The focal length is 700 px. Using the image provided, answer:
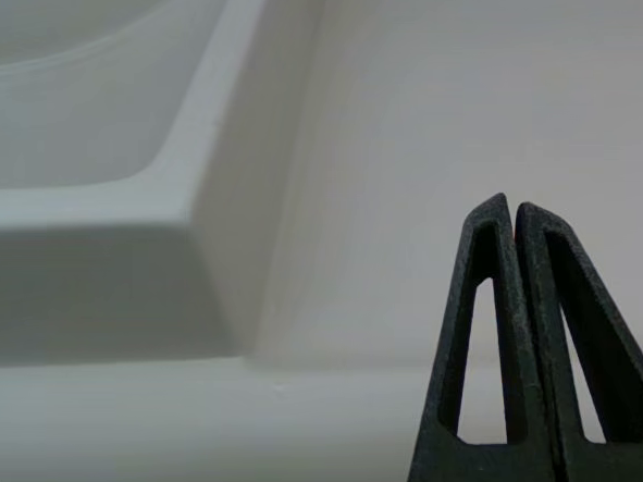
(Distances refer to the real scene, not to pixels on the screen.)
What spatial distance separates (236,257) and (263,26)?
0.346 ft

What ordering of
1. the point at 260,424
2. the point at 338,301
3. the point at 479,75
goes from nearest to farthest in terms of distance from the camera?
the point at 260,424 → the point at 338,301 → the point at 479,75

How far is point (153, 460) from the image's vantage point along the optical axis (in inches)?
7.55

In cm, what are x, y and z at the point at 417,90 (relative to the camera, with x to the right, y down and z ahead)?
(4.3, -6.7, 31.3)

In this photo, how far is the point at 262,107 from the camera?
261 mm

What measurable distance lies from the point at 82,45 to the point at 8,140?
0.09m

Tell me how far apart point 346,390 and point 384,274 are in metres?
0.06

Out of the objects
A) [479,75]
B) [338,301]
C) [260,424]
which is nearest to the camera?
[260,424]

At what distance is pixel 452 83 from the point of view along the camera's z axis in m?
0.31

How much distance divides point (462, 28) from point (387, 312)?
183mm

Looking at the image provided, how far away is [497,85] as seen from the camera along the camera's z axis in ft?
1.01

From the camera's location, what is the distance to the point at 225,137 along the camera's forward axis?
22.1cm

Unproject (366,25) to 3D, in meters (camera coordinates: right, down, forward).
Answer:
(0.024, -0.109, 0.360)

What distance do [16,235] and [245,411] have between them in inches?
2.76

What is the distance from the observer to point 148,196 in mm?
190

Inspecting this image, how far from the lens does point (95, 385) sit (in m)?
0.21

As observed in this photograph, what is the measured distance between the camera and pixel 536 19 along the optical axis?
0.34 meters

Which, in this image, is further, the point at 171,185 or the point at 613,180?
the point at 613,180

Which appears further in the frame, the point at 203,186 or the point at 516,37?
the point at 516,37

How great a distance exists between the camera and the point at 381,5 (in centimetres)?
37.2

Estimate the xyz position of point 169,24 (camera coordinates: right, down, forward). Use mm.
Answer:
(-86, -127, 441)

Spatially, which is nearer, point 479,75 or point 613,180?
point 613,180

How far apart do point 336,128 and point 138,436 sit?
153 mm
